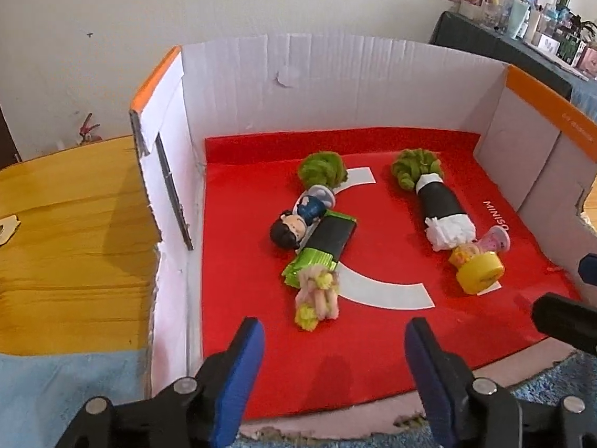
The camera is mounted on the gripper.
### Could you tell me whether the green fuzzy ball near (x=323, y=168) would fit into a gap 0.7in wide? (Y/N)
N

### Any idea how far the dark-haired doll near (x=291, y=227) is from the cardboard box near (x=538, y=149)? No need to be exact. Reply in plain English.
It comes to 8in.

### depth from camera for the green fuzzy ball near (x=323, y=168)
No need to be exact. Reply in plain English.
9in or so.

### Which lies at the greater depth: the cardboard box near (x=538, y=149) or the dark-haired doll near (x=291, y=227)? Reply in plain English.
I think the cardboard box.

